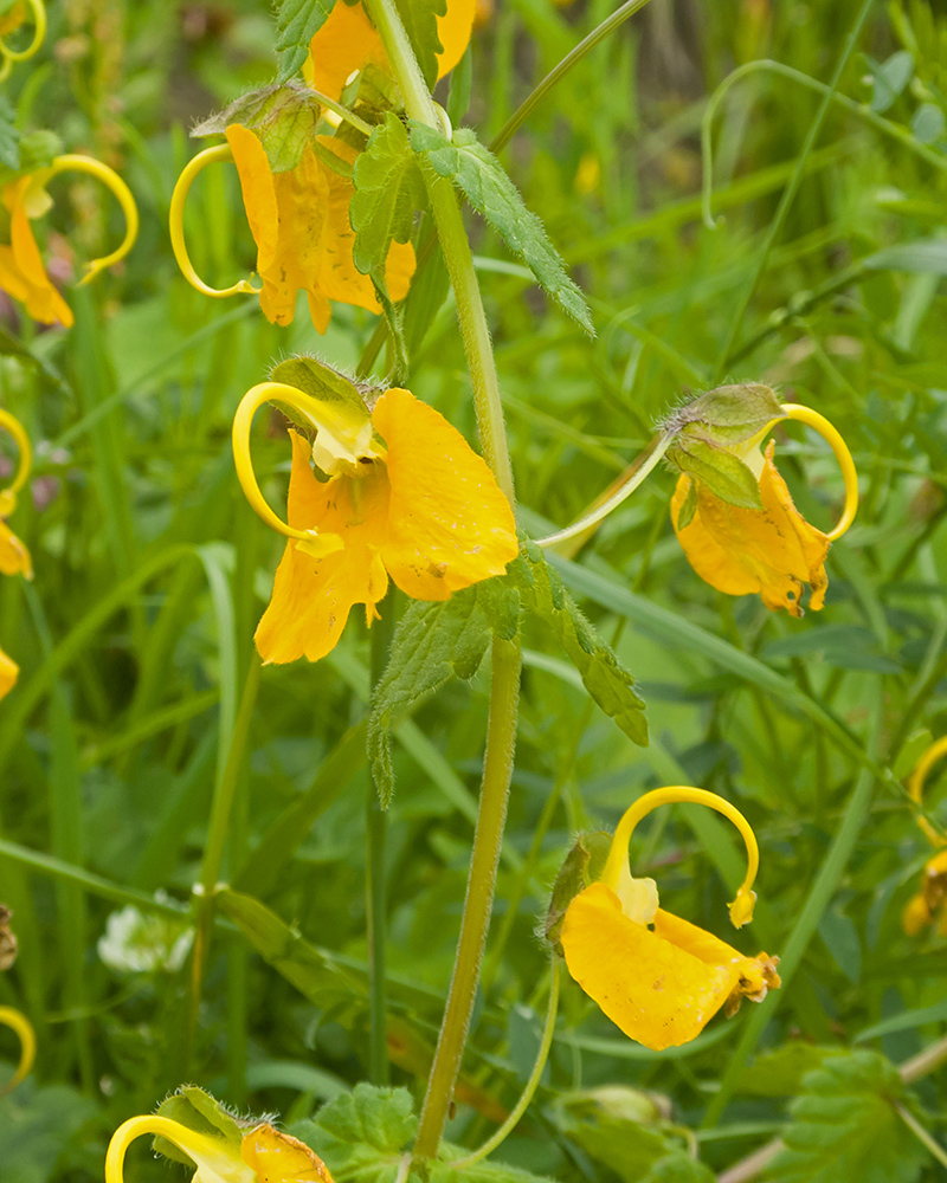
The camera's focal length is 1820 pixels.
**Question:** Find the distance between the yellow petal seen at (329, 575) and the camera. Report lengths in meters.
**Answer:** 0.147 m

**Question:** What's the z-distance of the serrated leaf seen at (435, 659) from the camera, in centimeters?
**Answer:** 15.1 cm

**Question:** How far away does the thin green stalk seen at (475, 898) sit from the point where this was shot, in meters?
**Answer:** 0.162 m

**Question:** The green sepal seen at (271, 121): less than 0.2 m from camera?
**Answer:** yes

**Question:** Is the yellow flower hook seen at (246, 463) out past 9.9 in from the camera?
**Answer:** no

